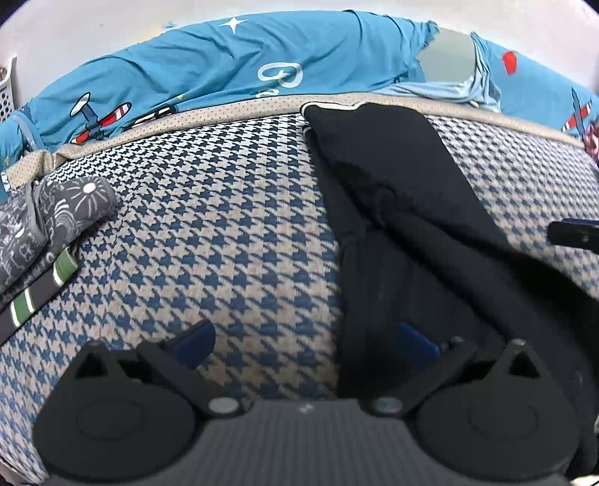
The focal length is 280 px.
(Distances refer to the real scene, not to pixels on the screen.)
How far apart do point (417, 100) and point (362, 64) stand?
11.3 centimetres

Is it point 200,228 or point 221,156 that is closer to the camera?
point 200,228

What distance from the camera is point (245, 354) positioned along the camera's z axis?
7.26 inches

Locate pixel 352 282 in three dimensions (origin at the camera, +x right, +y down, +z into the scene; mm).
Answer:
(35, 19, 204)

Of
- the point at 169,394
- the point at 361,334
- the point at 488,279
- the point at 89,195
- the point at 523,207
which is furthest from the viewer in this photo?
the point at 523,207

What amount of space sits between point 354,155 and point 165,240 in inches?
8.65

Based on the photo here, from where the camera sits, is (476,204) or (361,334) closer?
(361,334)

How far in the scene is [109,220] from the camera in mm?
279

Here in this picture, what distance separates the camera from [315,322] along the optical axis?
19.9cm

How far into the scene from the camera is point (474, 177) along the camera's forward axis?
1.000ft

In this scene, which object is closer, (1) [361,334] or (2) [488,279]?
(1) [361,334]

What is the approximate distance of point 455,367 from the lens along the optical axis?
7.2 centimetres

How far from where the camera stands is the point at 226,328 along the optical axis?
198mm

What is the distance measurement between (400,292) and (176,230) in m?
0.218

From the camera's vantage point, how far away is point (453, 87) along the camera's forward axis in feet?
1.300

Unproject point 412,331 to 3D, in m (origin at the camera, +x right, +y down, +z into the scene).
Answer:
(0.050, 0.034, 0.120)

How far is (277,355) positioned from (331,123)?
271 mm

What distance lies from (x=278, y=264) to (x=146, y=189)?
0.204 meters

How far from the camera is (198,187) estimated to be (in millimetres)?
302

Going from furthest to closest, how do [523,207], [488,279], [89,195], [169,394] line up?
1. [523,207]
2. [89,195]
3. [488,279]
4. [169,394]

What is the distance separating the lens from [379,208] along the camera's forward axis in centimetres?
25.1

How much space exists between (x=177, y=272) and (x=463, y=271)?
0.818 ft

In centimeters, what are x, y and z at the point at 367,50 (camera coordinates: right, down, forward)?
(10.5, -35.3, 37.1)
